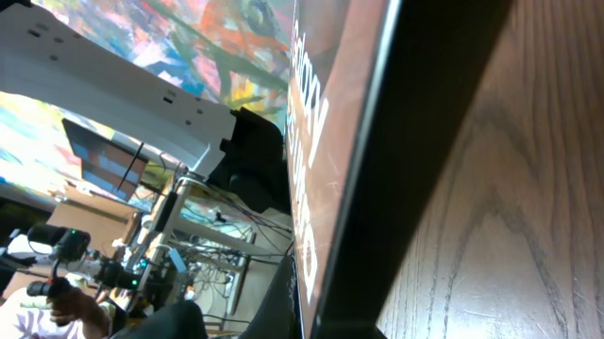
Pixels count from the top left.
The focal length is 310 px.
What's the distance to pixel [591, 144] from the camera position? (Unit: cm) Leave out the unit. 19.8
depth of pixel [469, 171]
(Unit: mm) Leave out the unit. 263
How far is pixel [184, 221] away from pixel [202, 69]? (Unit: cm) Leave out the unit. 84.3
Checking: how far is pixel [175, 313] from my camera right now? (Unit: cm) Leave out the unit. 102.0
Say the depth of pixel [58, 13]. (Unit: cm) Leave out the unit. 102.6
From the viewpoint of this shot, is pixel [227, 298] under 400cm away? Yes
